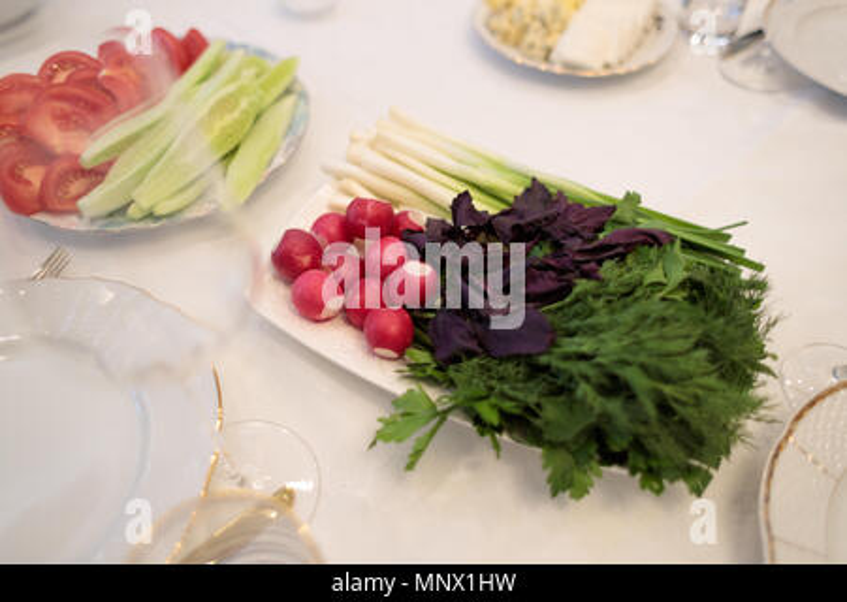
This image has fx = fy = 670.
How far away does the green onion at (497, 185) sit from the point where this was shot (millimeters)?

433

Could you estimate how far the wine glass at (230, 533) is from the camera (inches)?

11.8

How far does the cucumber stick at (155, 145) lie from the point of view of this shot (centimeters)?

42.2

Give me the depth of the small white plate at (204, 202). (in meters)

0.437

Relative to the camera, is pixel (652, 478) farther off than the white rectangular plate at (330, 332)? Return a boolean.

False

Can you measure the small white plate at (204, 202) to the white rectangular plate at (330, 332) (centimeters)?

13.5

